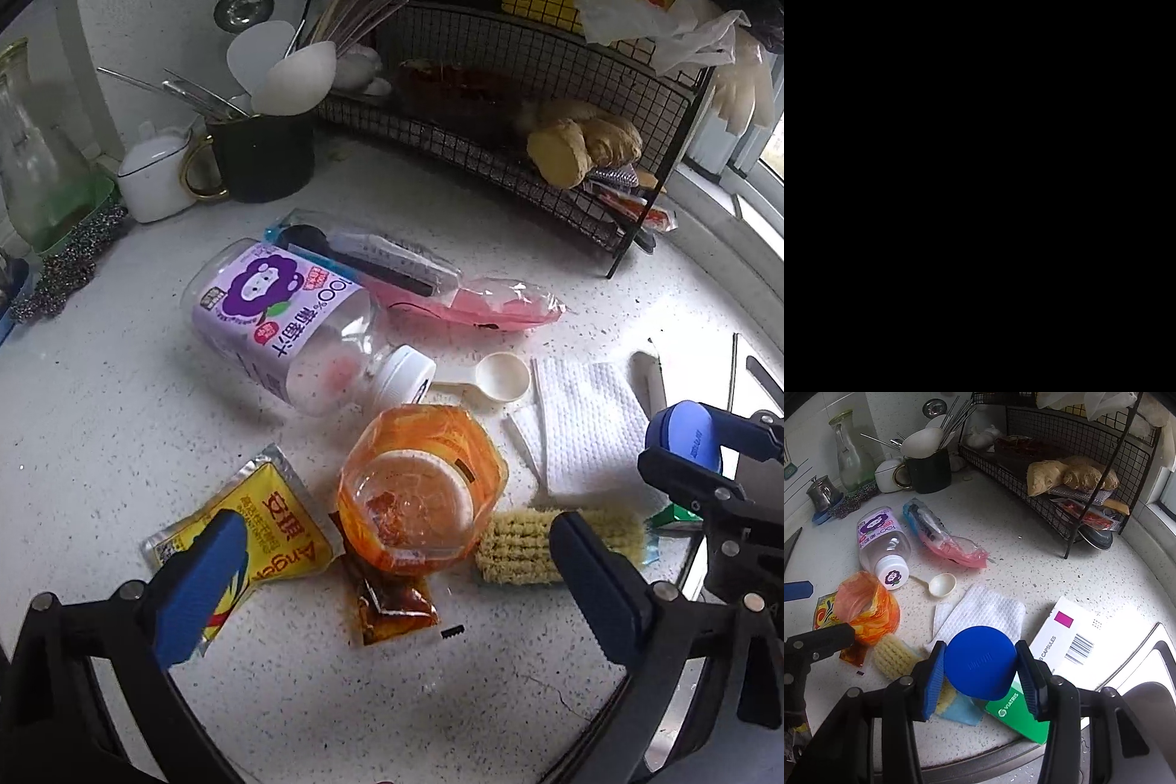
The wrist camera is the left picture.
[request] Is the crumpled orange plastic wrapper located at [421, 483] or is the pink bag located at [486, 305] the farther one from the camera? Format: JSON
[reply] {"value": "pink bag"}
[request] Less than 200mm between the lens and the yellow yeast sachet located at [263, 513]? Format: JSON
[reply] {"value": true}
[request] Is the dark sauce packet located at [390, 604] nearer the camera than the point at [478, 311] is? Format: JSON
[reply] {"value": true}
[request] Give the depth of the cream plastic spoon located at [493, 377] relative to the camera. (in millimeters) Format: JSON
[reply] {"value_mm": 202}
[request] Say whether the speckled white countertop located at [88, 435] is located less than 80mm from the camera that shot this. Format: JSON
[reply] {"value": false}
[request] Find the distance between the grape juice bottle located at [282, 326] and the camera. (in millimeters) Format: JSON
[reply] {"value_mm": 157}
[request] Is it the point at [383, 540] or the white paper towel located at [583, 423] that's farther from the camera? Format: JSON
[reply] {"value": "white paper towel located at [583, 423]"}
